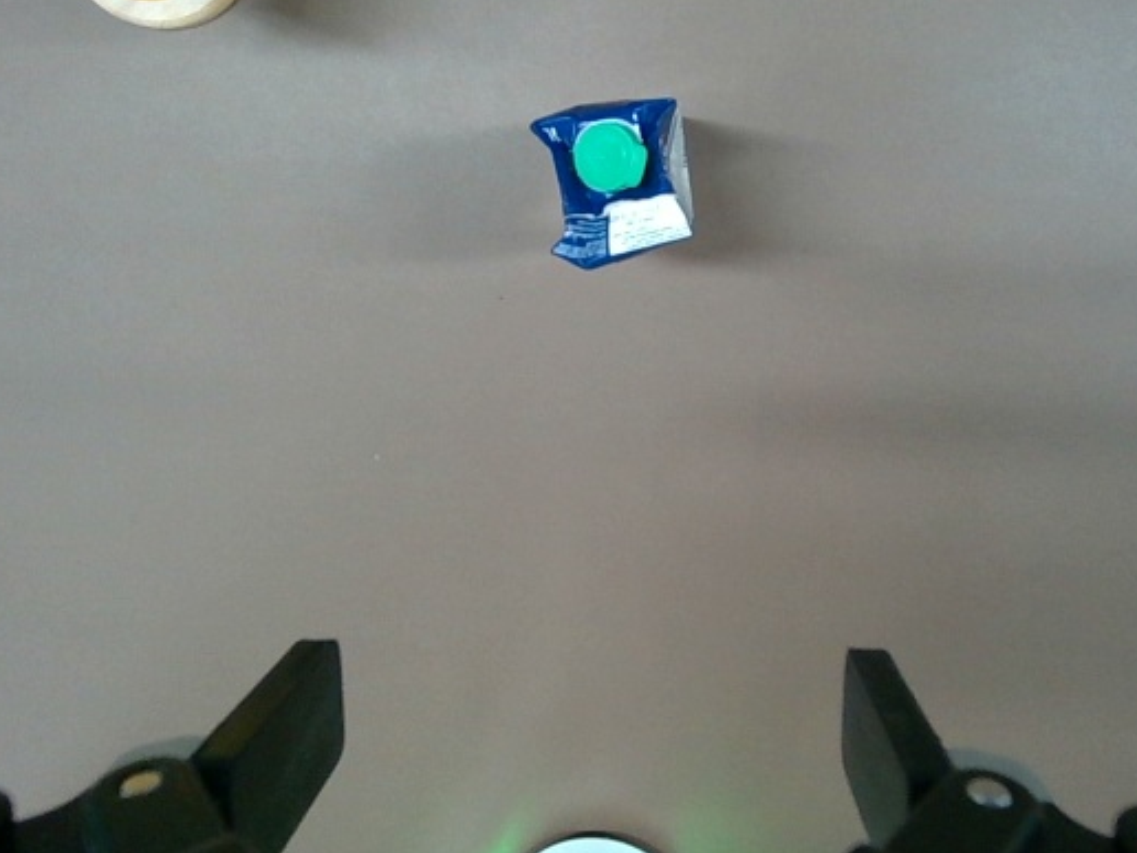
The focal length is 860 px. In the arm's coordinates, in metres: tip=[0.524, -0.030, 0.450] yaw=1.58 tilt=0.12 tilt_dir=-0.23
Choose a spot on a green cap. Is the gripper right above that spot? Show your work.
Green cap: pixel (609, 153)
Going straight down, the gripper lands at: (652, 329)
Error right in the image ≈ -0.012 m
Error up in the image ≈ 0.113 m
Image right, in the arm's axes = (cos(yaw), sin(yaw)) = (cos(1.58), sin(1.58)) = (-0.009, 1.000)
Image up, in the arm's axes = (-sin(yaw), cos(yaw)) = (-1.000, -0.009)
Move = error right × image right + error up × image up = -0.012 × (-0.009, 1.000) + 0.113 × (-1.000, -0.009) = (-0.113, -0.013) m
Target = tip + move = (0.524, -0.030) + (-0.113, -0.013) = (0.411, -0.043) m
Length of the move = √((-0.113)² + (-0.013)²) = 0.114 m
Lined up (within 0.02 m)? 0.114 ≥ 0.02, so no
